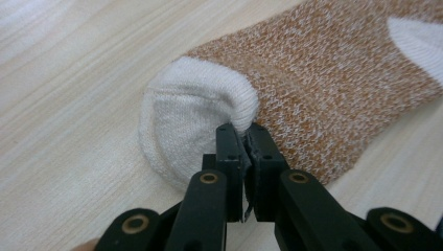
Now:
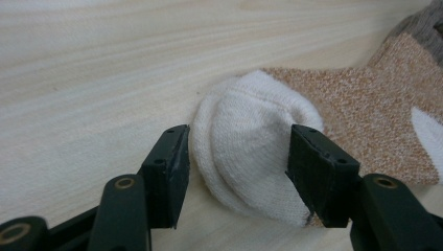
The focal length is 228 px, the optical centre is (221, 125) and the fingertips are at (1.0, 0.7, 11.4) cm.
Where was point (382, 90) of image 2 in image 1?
[346, 14]
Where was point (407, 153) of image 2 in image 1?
[394, 77]
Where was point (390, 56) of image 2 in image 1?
out of view
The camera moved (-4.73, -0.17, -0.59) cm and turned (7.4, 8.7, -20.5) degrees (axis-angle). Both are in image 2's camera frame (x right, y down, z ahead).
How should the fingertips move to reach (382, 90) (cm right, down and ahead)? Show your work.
Match in image 1: (346, 14)
Lens distortion: small
With the camera's turn undone = (346, 14) rotated by (-7.4, -8.7, 20.5) degrees = (323, 93)
Disparity in x = 323 - 382 = -59 px
Pixels from centre = 323 - 221 = 102 px
Depth = (focal length * move right - pixels from centre * move ahead) / disparity = (228 * (-4.73) - 102 * (-0.59)) / (-59) = (-1078.44 - (-60.18)) / (-59) = -1018.26 / (-59) = 17.3 cm
Right of the camera ≈ 12.4 cm
Down from the camera ≈ -2.7 cm
Offset = (right, down, depth) - fingertips = (12.4, -2.7, 17.3) - (1.0, 0.7, 11.4) = (11.4, -3.4, 5.9) cm
Between the fingers? no
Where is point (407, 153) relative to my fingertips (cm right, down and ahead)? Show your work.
Match in image 1: (394, 77)
Lens distortion: small
With the camera's turn undone = (394, 77) rotated by (-7.4, -8.7, 20.5) degrees = (345, 161)
Disparity in x = 345 - 407 = -62 px
Pixels from centre = 345 - 221 = 124 px
Depth = (focal length * move right - pixels from centre * move ahead) / disparity = (228 * (-4.73) - 124 * (-0.59)) / (-62) = (-1078.44 - (-73.16)) / (-62) = -1005.28 / (-62) = 16.2 cm
Right of the camera ≈ 13.4 cm
Down from the camera ≈ 2.0 cm
Offset = (right, down, depth) - fingertips = (13.4, 2.0, 16.2) - (1.0, 0.7, 11.4) = (12.4, 1.3, 4.8) cm
Between the fingers? no
